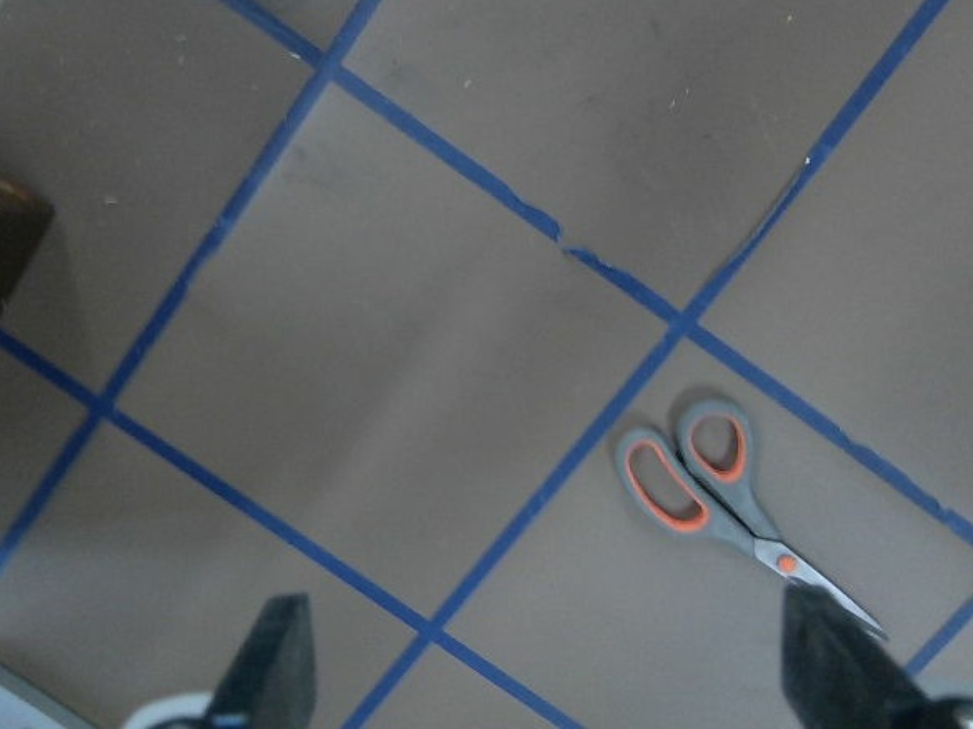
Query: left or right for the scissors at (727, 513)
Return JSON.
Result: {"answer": "right"}
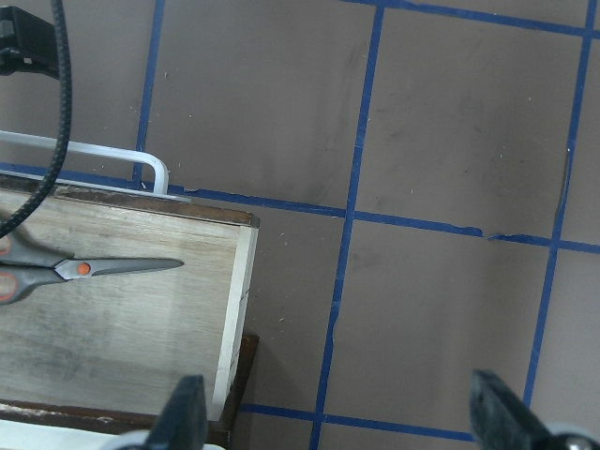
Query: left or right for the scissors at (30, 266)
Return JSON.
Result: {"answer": "left"}
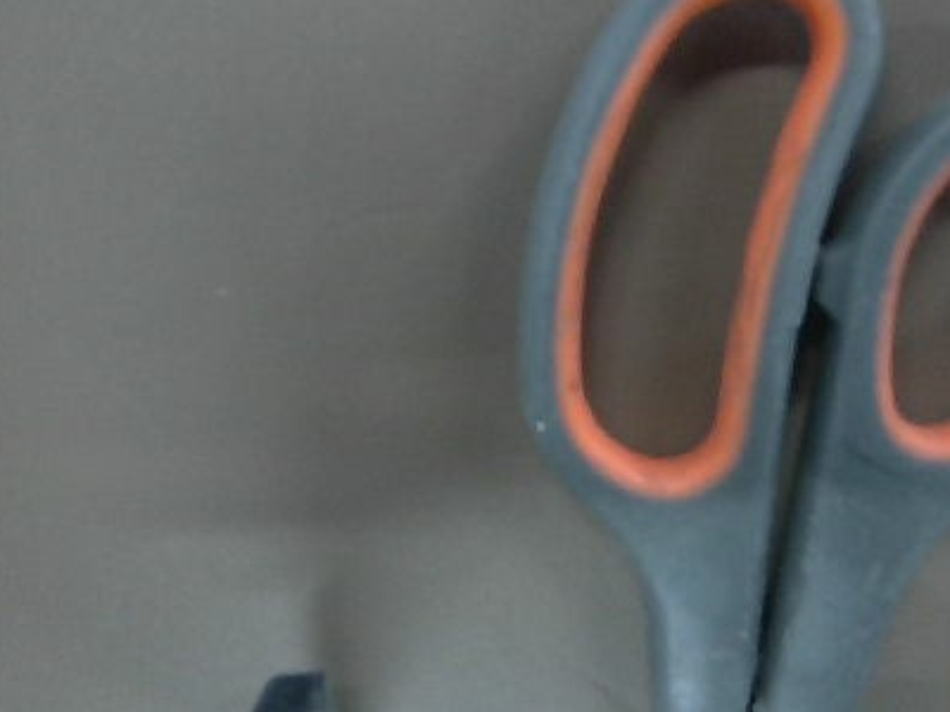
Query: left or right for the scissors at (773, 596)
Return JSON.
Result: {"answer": "right"}
